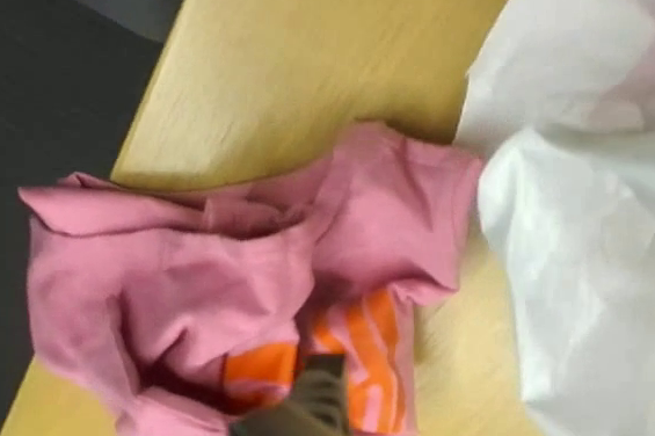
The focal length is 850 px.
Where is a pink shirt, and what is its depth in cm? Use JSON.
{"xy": [199, 285], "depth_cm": 39.7}
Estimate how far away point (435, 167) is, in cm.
35.5
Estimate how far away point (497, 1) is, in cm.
35.4
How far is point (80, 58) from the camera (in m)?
1.336
